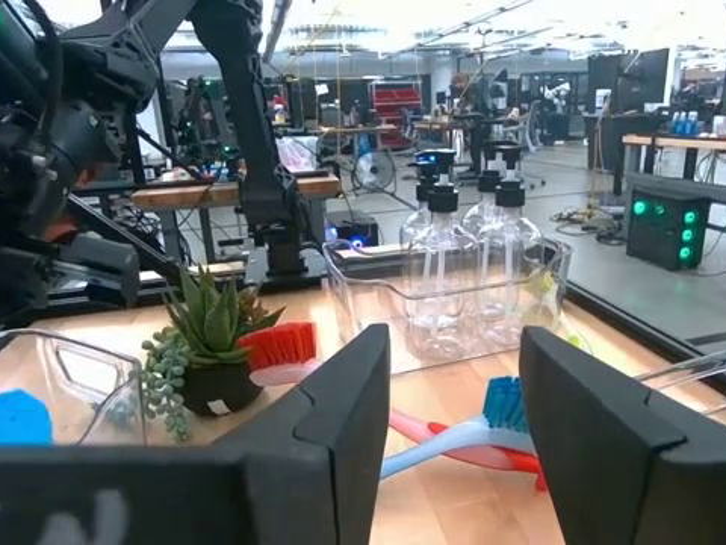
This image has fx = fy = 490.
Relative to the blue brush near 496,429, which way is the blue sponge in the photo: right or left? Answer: Left.
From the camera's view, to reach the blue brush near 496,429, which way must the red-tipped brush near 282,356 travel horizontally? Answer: Right.
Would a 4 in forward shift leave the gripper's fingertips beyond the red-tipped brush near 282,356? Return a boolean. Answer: False
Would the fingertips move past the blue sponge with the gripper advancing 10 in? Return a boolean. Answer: True
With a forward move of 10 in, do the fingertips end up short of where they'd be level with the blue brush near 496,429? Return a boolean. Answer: False
